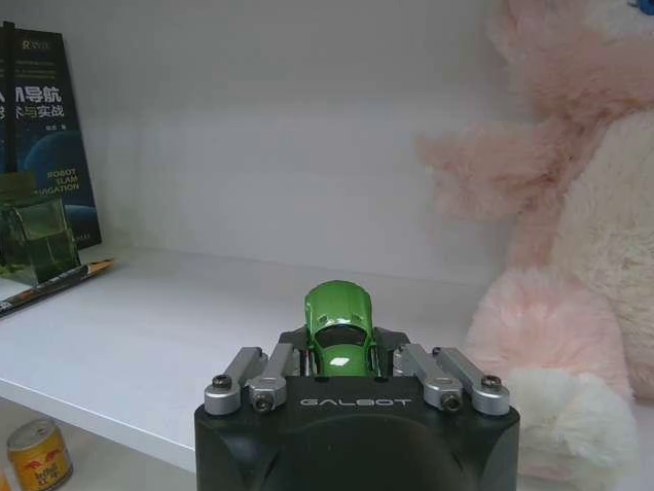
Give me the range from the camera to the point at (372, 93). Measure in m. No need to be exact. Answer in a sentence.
The image puts the point at (372, 93) at a depth of 0.35 m.
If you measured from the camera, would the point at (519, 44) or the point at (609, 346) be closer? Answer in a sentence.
Comparing how far the point at (519, 44) and the point at (609, 346) are from the camera, the nearer is the point at (609, 346).
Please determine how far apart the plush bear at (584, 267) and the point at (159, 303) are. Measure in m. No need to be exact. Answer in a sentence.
The distance of the plush bear at (584, 267) from the point at (159, 303) is about 0.33 m.
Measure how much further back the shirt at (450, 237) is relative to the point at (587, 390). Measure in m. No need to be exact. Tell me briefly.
I don't see the shirt anywhere in the frame.
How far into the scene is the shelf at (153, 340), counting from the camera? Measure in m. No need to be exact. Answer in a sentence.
The shelf at (153, 340) lies at roughly 0.31 m from the camera.
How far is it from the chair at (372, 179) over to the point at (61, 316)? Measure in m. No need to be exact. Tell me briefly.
I can't see the chair here.
